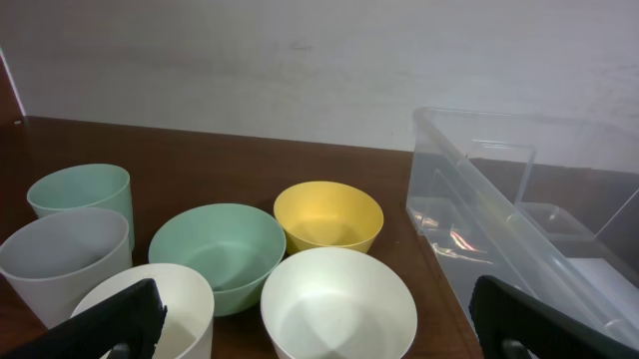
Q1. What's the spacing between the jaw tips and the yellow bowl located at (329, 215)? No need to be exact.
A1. 31 cm

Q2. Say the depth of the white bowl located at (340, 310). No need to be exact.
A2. 29 cm

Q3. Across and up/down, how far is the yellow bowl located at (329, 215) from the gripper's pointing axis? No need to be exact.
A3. Right: 1 cm, down: 15 cm

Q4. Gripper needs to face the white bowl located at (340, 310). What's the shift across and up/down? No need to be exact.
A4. Right: 2 cm, down: 16 cm

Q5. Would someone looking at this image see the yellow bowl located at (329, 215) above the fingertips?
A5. Yes

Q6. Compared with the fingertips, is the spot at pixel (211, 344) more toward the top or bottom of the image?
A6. Bottom

